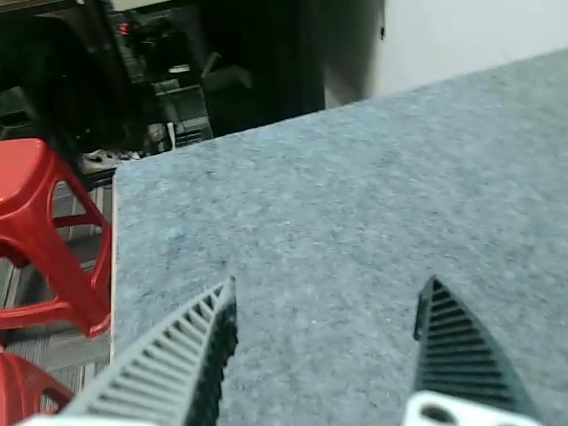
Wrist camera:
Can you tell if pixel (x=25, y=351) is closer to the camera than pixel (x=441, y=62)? nope
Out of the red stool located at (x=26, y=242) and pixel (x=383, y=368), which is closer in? pixel (x=383, y=368)
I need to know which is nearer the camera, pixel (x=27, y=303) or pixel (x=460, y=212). pixel (x=460, y=212)
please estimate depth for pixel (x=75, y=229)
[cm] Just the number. 141.3
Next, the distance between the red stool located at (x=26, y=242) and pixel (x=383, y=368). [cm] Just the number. 90.6
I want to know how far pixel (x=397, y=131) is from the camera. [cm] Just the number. 37.0
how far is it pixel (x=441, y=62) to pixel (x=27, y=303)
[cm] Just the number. 120.8
